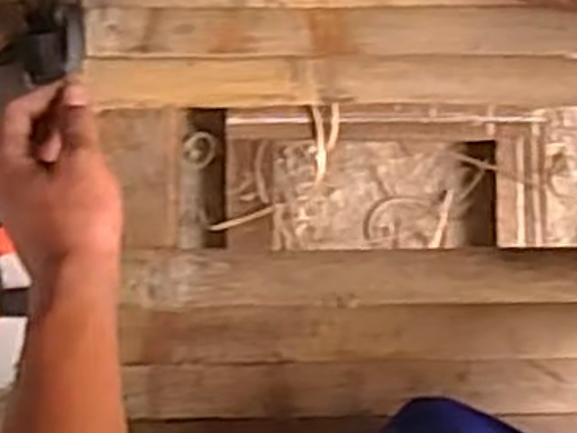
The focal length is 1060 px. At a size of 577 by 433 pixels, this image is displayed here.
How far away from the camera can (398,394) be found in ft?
2.038

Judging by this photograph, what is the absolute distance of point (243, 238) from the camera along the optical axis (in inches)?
53.49

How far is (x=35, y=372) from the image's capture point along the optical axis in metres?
0.496

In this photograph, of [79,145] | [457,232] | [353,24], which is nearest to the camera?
[79,145]

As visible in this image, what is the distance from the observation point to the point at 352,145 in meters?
1.393

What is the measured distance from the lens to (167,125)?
65.5 cm

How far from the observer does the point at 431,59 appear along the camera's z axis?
0.651m

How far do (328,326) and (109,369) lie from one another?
0.517ft

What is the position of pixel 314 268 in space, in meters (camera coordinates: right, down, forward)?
(0.016, 0.031, 0.633)

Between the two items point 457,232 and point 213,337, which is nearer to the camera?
point 213,337

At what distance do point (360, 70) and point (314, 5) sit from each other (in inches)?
2.04

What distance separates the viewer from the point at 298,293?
0.632 m

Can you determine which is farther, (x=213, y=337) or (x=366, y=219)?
(x=366, y=219)

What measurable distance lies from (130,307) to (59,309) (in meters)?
0.117

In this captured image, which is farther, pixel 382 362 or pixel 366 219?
pixel 366 219

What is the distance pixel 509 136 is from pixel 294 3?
74.3 cm

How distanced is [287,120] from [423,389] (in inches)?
31.22

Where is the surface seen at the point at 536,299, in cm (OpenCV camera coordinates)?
(14.8, 5.0, 62.6)

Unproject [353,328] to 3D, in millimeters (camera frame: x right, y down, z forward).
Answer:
(39, 67, 630)

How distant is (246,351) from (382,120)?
30.78 inches

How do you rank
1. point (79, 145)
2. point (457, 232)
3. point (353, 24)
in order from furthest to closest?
point (457, 232) → point (353, 24) → point (79, 145)

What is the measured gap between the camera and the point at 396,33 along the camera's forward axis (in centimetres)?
65.1

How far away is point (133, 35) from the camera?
25.74 inches
